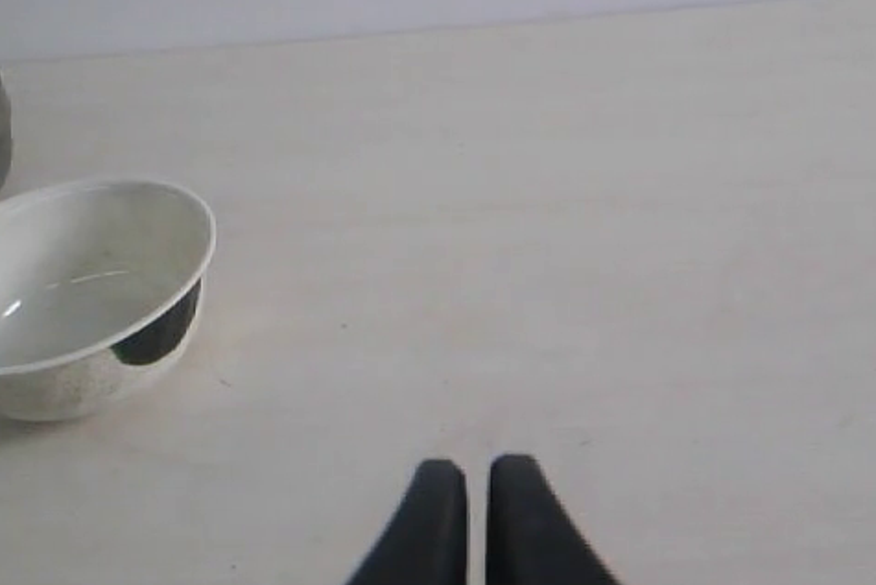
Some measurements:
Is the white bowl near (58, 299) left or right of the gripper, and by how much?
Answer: left 186 mm
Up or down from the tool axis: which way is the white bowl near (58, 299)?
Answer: down
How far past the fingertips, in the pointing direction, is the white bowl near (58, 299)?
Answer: 284 mm
